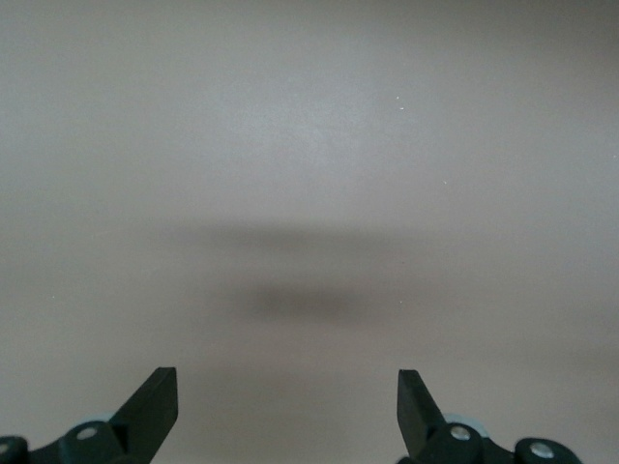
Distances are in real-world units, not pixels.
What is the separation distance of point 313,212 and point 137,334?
0.27m

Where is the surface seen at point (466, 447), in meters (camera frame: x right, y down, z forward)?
(0.037, 0.051, 0.090)

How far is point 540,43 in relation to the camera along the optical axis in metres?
0.43

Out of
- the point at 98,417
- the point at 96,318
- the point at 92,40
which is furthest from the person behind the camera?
the point at 98,417

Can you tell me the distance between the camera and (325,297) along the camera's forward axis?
47.2cm

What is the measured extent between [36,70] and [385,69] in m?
0.40

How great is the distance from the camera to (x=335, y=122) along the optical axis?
1.440 feet

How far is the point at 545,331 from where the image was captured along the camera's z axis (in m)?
0.48

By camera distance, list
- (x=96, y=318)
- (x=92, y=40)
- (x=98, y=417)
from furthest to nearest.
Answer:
(x=98, y=417) > (x=96, y=318) > (x=92, y=40)

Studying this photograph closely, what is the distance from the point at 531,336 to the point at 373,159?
12.12 inches

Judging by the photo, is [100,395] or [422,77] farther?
[100,395]

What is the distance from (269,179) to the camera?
448mm

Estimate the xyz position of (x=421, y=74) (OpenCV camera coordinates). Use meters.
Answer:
(0.126, -0.188, 0.432)

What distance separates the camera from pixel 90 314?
47.1 centimetres

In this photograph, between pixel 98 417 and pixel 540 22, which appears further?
pixel 98 417

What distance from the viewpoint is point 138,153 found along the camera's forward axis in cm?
44.1

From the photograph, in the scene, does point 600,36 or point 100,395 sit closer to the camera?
point 600,36

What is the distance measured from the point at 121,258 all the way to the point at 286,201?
0.22 metres

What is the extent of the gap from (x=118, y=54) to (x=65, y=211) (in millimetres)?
195

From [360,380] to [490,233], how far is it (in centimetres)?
25.0

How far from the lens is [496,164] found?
44.7 centimetres

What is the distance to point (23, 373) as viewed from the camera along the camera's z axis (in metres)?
0.49

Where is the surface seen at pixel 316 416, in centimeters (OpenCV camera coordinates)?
(0.6, 23.8, 49.6)
